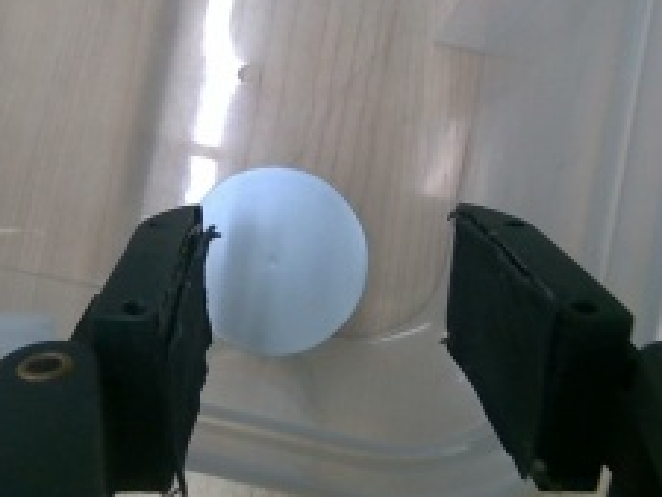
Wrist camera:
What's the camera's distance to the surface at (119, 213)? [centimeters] Around 18.8 cm.
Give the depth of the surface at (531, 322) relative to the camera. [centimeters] Around 8.1 cm.
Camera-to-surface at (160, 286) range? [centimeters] Around 7.8 cm.
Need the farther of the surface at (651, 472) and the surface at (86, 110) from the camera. The surface at (86, 110).
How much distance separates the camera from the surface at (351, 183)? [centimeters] Around 19.1 cm.
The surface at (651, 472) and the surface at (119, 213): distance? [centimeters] Around 15.7 cm.
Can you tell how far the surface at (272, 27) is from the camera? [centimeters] Around 18.8 cm.
